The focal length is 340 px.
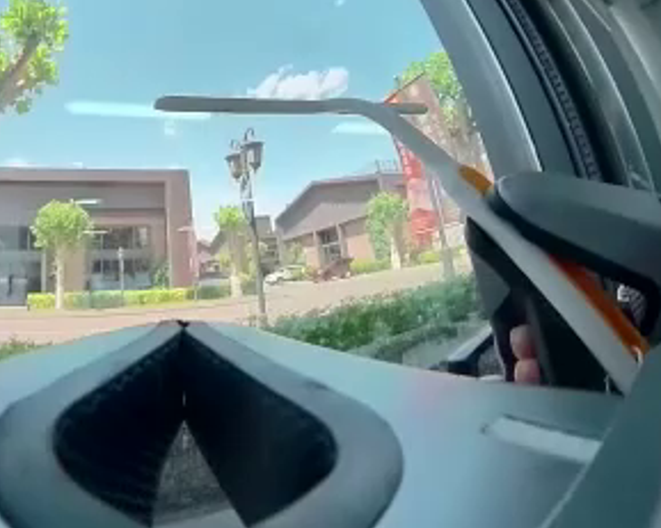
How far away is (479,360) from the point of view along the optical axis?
31.8cm

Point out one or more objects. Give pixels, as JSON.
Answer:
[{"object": "blade", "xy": [275, 108]}]

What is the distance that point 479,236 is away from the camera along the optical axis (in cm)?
15.2

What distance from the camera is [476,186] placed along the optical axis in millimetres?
152

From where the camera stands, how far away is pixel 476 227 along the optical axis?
0.152 metres
